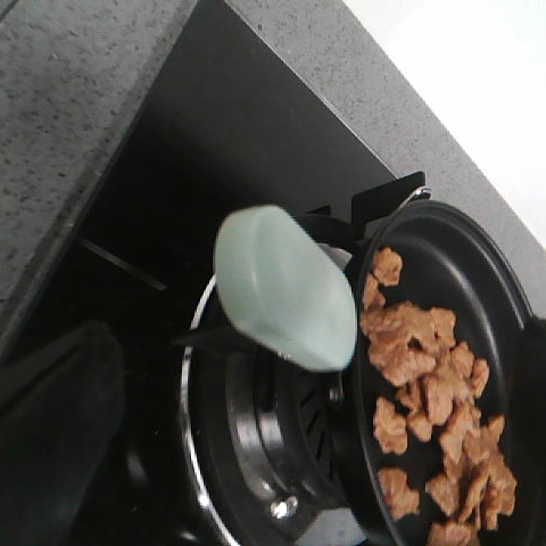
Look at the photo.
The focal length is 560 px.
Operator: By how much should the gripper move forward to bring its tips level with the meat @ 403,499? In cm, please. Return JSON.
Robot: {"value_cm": 7.4}
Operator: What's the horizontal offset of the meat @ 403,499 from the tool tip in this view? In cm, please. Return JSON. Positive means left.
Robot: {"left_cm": -2.8}
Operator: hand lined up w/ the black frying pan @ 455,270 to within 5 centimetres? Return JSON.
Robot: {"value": false}
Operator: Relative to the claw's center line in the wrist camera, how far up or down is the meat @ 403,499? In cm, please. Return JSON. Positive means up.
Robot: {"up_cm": -9.6}
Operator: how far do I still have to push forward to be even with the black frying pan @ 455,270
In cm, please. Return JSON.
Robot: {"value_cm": 17.7}
